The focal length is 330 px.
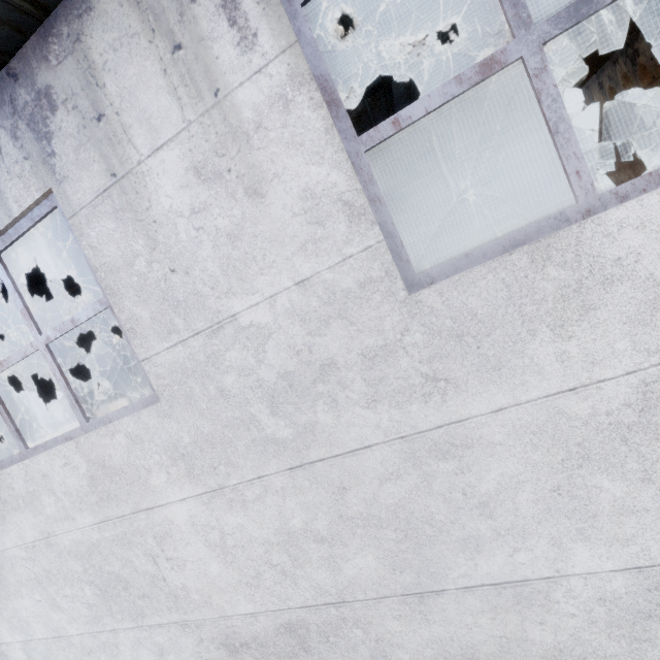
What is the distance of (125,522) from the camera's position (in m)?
3.50

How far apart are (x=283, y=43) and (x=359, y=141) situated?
0.79 metres

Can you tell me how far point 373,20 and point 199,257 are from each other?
3.87 meters

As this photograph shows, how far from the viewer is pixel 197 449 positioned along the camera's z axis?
3031 millimetres

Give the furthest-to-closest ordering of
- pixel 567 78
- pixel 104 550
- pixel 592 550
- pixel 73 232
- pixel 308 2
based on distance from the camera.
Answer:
pixel 567 78 → pixel 104 550 → pixel 73 232 → pixel 592 550 → pixel 308 2

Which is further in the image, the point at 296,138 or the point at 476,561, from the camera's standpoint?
the point at 476,561

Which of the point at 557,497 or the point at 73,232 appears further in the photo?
the point at 73,232

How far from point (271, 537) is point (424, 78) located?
885 cm

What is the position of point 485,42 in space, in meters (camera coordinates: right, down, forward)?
(3.25, -6.01, 6.91)

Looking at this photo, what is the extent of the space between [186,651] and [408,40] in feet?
29.4

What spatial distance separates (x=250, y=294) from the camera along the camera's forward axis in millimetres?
2570

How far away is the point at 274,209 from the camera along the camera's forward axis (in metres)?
2.38

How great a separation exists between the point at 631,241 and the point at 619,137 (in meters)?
12.2

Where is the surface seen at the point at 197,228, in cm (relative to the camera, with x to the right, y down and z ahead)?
(-103, -79, 257)

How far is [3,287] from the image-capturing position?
6473 mm

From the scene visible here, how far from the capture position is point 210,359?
9.16 ft

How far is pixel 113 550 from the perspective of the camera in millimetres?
3648

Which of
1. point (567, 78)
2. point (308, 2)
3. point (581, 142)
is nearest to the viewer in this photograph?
point (308, 2)

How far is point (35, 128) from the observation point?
9.14 ft

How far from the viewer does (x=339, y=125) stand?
7.24ft

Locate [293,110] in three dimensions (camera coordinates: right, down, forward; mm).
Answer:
(-245, -1467, 2209)

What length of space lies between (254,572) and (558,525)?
265cm

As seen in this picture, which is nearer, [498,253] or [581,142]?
[498,253]
